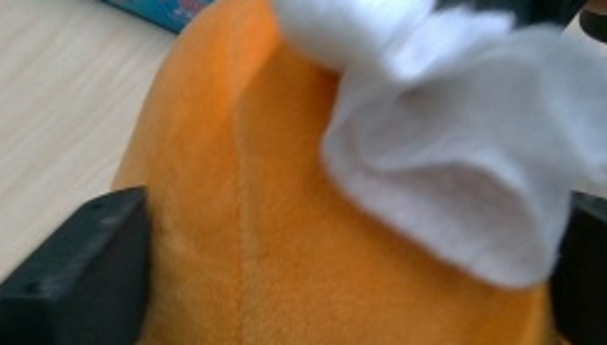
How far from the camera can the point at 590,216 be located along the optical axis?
3.23 inches

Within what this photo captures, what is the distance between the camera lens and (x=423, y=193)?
0.225ft

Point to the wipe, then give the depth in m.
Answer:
(470, 161), 0.064 m

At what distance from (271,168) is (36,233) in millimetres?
175

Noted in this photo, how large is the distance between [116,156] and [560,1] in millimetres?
213

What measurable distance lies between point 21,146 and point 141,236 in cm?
20.3

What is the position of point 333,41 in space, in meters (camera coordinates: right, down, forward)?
(0.004, -0.015, 0.064)

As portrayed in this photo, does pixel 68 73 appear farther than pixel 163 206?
Yes

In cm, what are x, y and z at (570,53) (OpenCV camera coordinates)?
(3.0, -1.3, 6.2)

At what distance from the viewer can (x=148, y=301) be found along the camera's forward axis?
0.280ft

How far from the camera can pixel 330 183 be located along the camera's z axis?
77 mm

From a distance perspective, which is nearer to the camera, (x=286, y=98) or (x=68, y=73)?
(x=286, y=98)

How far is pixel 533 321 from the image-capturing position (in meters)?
0.083

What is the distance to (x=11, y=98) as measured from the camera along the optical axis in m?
0.278

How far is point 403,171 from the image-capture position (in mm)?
67

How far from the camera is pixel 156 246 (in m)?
0.086
